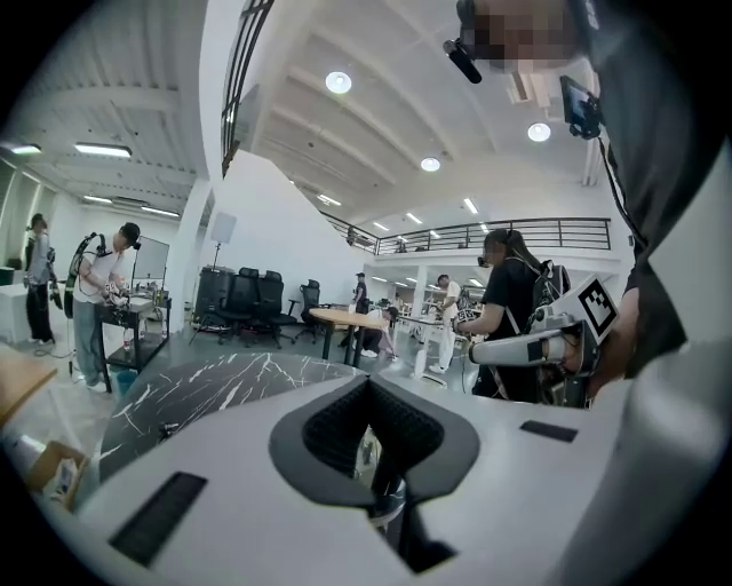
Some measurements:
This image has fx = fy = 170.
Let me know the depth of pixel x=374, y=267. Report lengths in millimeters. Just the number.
6608
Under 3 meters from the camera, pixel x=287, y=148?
nope
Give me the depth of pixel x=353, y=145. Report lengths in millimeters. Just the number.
4940
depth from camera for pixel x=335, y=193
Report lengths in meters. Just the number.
7.492
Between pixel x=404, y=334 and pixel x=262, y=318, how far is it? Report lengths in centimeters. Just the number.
395.8
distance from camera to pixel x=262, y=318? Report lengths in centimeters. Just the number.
236.9
